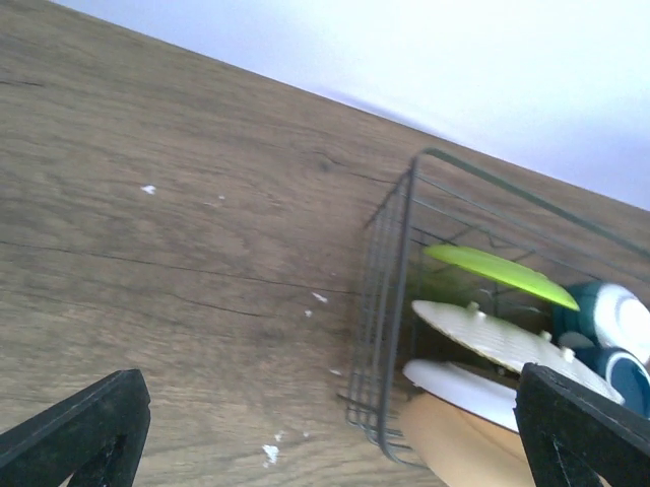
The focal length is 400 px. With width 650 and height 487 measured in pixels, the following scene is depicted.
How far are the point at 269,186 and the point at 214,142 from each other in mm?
68

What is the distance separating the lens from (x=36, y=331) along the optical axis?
28.7 cm

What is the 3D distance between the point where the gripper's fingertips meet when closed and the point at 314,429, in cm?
28.2

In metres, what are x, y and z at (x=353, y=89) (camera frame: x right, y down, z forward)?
(0.028, -0.179, 0.451)

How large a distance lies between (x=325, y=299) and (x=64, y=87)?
30.2cm

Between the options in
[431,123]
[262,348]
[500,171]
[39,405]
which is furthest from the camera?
[500,171]

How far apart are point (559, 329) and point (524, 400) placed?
1.459 feet

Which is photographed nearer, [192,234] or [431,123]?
[192,234]

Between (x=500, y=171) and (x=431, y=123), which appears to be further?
(x=500, y=171)

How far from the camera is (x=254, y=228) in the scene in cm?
38.0

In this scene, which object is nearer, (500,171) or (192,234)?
(192,234)

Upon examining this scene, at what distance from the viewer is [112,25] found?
0.382 meters

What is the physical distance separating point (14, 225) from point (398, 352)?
0.350m

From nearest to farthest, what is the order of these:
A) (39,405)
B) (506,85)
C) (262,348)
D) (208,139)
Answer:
1. (39,405)
2. (262,348)
3. (208,139)
4. (506,85)

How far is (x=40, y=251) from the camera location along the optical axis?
30.2 cm

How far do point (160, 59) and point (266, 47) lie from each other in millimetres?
106

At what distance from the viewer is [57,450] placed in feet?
0.212

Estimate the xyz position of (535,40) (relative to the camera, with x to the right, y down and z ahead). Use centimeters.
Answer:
(19.2, -19.2, 36.5)

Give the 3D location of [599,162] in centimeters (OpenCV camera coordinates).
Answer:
(38.2, -11.9, 55.5)

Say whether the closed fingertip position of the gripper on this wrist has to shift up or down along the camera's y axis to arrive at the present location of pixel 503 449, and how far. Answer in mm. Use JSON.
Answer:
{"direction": "down", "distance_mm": 96}

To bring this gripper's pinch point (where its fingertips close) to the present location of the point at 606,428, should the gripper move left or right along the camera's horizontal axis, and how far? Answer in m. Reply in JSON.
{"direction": "right", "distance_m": 0.045}

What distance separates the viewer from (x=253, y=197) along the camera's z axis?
15.32 inches

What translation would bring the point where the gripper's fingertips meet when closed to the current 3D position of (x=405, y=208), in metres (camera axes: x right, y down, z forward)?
(0.061, -0.065, 0.223)

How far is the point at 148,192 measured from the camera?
0.349m

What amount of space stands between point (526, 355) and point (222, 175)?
303mm

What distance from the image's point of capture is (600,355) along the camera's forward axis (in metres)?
0.378

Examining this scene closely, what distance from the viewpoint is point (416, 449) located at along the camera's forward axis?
290 mm
